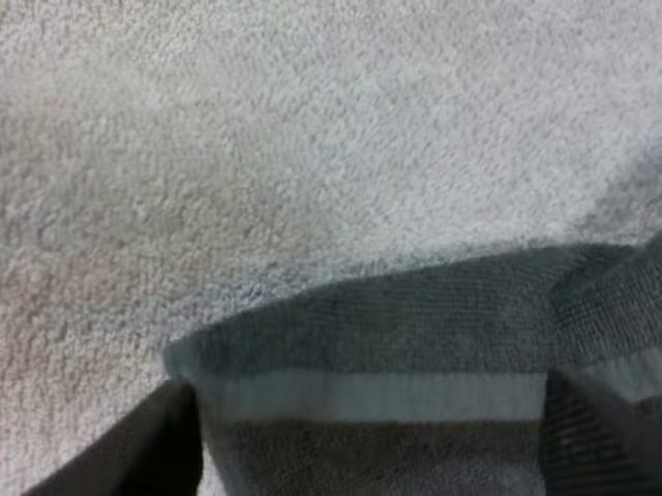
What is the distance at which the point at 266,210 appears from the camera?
0.187m

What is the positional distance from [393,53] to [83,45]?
0.294ft

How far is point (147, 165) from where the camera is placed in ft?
0.580

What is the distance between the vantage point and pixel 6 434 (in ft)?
0.552

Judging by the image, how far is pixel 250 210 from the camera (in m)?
0.186

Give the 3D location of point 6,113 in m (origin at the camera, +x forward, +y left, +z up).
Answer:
(0.166, 0.088, 0.038)

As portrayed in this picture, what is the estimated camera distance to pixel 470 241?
207 mm

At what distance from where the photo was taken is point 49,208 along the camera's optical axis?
170 millimetres

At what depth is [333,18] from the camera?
191 mm

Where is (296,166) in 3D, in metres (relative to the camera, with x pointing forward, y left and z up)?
(0.189, 0.014, 0.028)

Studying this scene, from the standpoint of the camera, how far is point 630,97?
224 millimetres

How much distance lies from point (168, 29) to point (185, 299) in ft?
0.249

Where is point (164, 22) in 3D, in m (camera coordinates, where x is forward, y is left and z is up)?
(0.176, 0.050, 0.066)

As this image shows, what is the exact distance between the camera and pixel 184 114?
0.588 ft

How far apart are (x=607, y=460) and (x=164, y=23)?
0.530 ft

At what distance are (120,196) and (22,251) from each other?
0.094ft

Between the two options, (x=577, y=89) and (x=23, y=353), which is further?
(x=577, y=89)

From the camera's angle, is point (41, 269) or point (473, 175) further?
point (473, 175)

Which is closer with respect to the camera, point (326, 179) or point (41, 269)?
point (41, 269)

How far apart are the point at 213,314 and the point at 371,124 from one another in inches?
2.97

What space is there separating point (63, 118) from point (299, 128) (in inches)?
2.54
